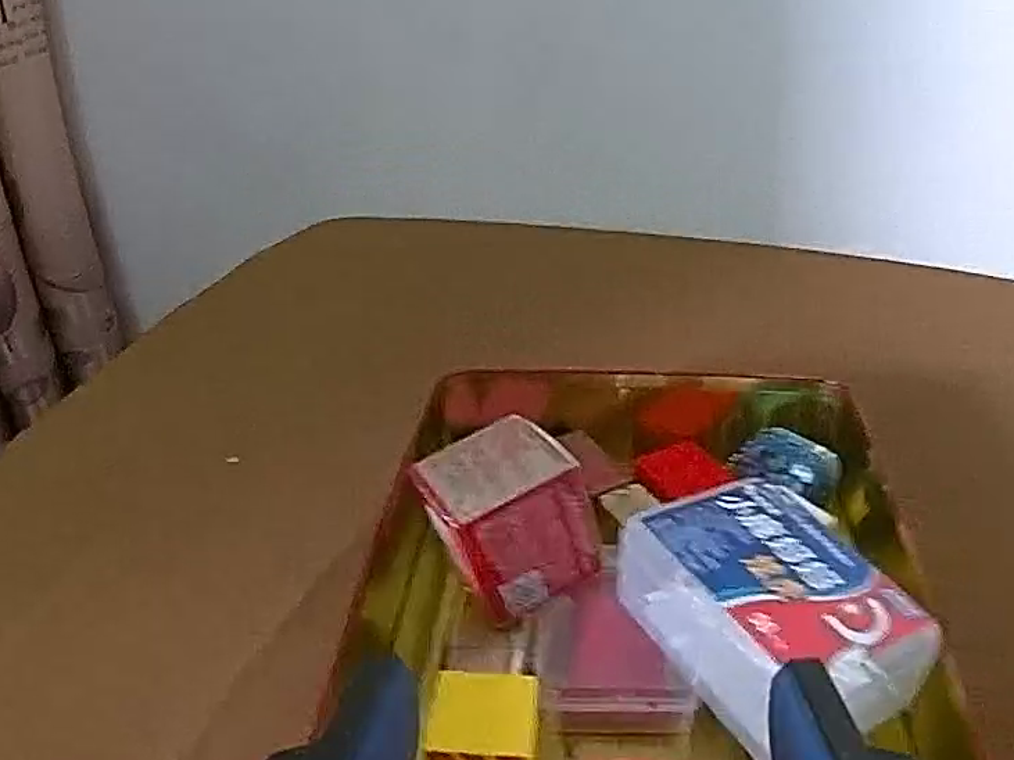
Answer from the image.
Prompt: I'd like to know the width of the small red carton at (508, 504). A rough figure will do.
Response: 5 centimeters

